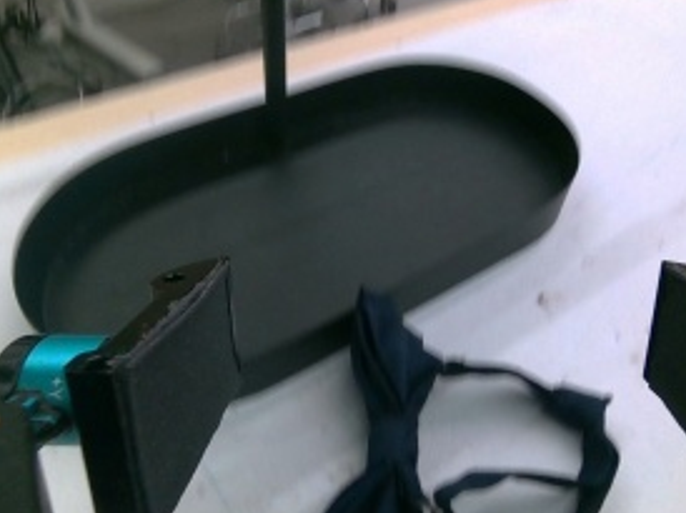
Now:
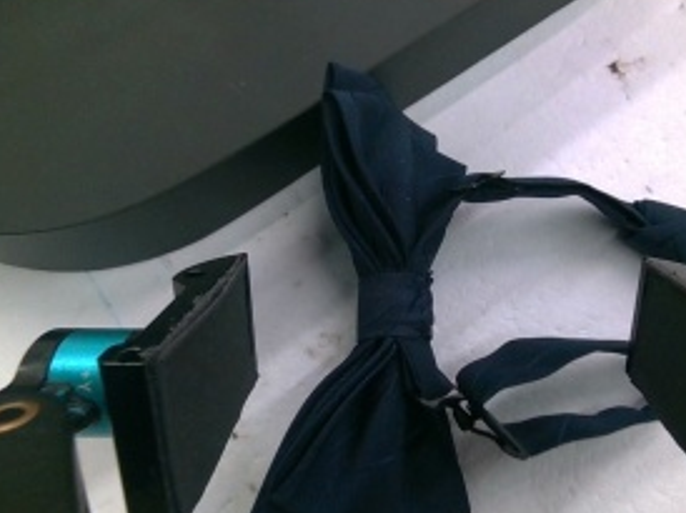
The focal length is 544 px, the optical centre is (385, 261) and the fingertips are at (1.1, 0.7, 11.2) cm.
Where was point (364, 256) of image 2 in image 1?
[373, 406]
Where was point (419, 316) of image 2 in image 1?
[409, 450]
